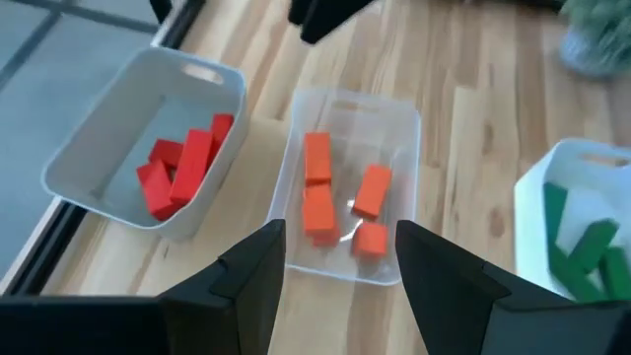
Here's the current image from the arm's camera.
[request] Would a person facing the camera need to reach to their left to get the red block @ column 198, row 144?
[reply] no
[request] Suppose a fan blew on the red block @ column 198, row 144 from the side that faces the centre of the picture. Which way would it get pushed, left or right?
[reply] left
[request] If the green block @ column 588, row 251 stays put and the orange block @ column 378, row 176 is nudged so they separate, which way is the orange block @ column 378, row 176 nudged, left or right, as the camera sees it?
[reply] left
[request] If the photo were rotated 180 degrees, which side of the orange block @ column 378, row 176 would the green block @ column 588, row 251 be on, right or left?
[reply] left
